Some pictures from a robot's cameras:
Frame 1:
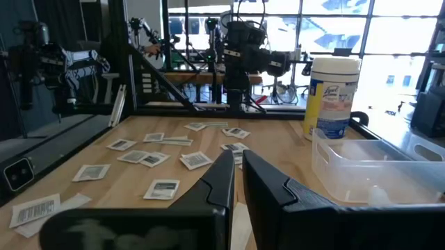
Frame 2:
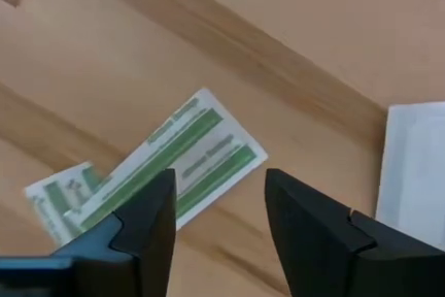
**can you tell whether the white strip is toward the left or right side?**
Right

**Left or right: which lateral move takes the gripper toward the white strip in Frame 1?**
Left

